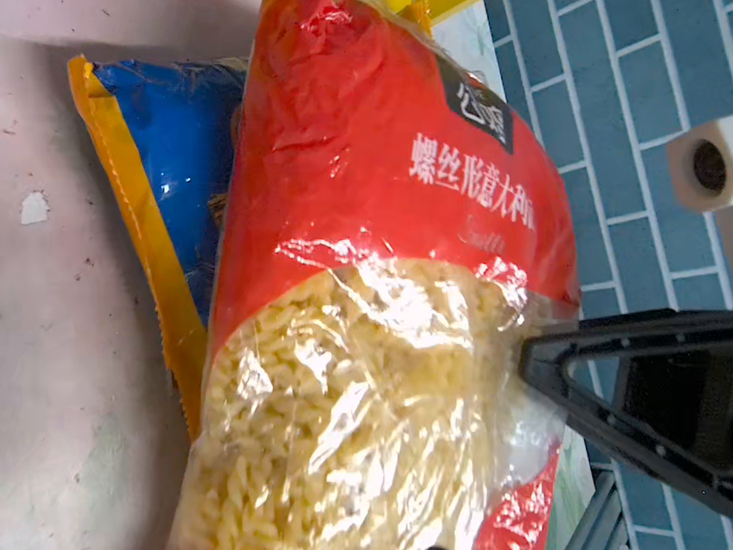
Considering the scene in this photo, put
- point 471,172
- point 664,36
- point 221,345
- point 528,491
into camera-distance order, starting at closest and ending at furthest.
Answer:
point 221,345, point 471,172, point 528,491, point 664,36

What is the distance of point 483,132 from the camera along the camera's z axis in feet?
0.634

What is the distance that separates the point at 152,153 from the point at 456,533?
0.151 metres

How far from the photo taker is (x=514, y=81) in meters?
0.681

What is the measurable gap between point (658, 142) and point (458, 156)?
517 millimetres

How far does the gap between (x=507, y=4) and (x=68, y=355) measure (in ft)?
2.151

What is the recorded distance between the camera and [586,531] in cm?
57.3

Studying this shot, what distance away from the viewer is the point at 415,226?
169 millimetres

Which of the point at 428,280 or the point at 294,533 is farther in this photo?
the point at 428,280

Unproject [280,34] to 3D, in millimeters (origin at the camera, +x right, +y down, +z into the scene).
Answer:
(-27, -68, 158)

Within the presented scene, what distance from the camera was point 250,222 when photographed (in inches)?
5.65

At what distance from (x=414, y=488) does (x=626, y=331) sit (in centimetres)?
8.5

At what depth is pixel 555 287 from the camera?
22.2cm

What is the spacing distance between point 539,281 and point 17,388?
183 mm

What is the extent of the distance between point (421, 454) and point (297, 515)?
0.147 feet

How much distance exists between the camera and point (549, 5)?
65.5cm

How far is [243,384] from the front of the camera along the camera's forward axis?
14.0cm

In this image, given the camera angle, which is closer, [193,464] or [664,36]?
[193,464]

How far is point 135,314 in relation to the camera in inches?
7.28

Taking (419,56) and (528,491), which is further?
(528,491)

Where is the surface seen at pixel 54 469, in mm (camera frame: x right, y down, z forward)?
(-99, 59, 150)

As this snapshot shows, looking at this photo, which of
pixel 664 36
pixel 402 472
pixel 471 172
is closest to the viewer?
pixel 402 472

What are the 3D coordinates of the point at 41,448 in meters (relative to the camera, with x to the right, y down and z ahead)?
(-0.102, 0.052, 0.148)
